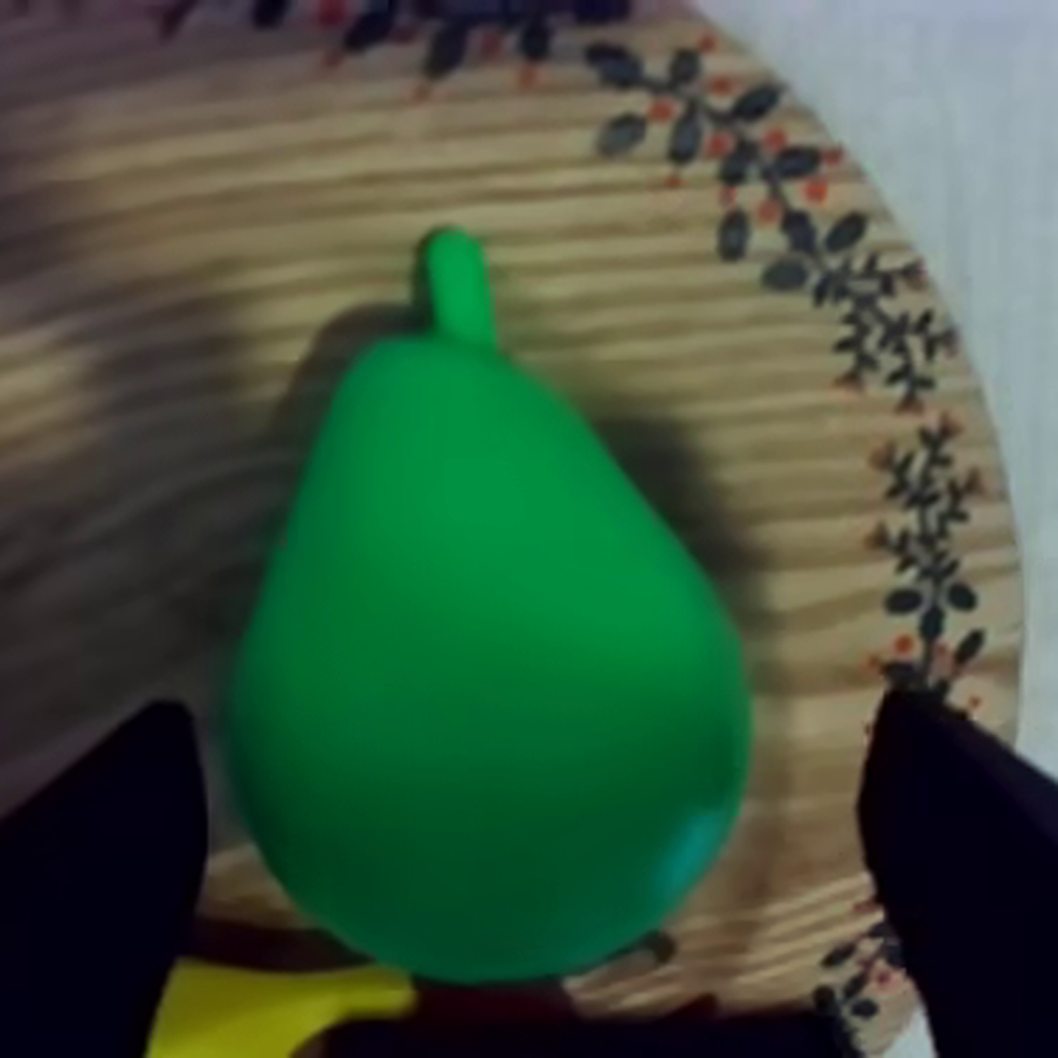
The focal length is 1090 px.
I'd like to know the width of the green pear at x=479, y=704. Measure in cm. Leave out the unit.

6.7

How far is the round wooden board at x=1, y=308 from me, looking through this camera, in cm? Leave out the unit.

14.4

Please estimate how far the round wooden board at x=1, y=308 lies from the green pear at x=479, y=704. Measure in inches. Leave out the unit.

3.6

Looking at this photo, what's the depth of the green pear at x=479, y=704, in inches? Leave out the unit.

5.0

